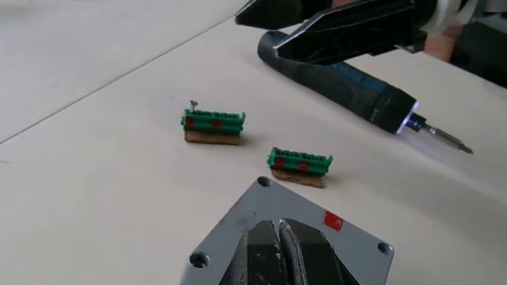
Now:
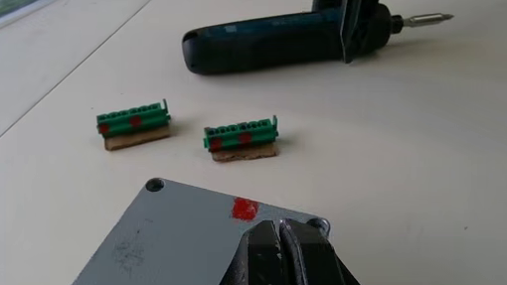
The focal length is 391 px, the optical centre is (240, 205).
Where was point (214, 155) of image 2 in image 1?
[274, 171]
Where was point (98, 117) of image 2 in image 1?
[186, 111]
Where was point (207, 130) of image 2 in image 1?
[275, 149]
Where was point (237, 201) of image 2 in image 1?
[327, 213]
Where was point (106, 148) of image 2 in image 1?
[185, 139]
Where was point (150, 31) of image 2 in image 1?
[224, 47]
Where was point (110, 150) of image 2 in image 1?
[188, 141]
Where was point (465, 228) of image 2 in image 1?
out of view
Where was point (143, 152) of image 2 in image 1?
[215, 150]
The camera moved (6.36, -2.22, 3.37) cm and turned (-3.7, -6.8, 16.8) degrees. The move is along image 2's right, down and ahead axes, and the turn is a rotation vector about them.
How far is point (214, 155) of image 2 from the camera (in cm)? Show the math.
In image 1: (274, 171)
Lens distortion: small
Corrected for the turn = (274, 171) rotated by (3.7, 6.8, -16.8) degrees = (306, 129)
Parallax in x = 306 − 214 = 92 px
Pixels from centre = 306 − 240 = 66 px
Depth = (focal length × move right − pixels from centre × move ahead) ÷ parallax = (391 × 6.36 − 66 × 3.37) ÷ 92 = (2486.76 − 222.42) ÷ 92 = 2264.34 ÷ 92 = 24.6 cm
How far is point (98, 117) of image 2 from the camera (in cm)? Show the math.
In image 1: (186, 111)
Lens distortion: small
Corrected for the turn = (186, 111) rotated by (3.7, 6.8, -16.8) degrees = (203, 99)
Parallax in x = 203 − 98 = 105 px
Pixels from centre = 203 − 240 = -37 px
Depth = (focal length × move right − pixels from centre × move ahead) ÷ parallax = (391 × 6.36 − (-37) × 3.37) ÷ 105 = (2486.76 − (-124.69)) ÷ 105 = 2611.45 ÷ 105 = 24.9 cm
